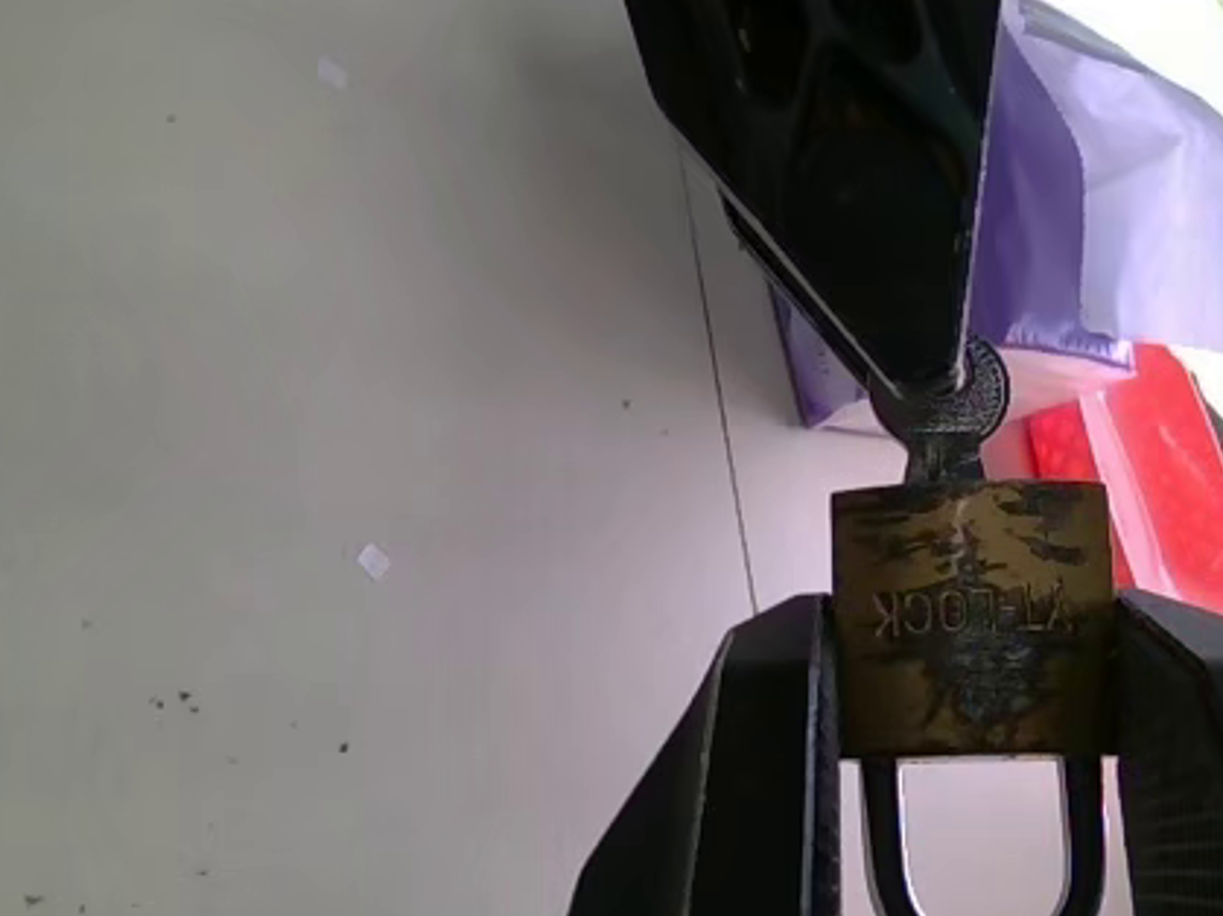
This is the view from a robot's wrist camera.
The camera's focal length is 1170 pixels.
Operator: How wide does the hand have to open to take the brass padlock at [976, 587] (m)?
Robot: 0.022
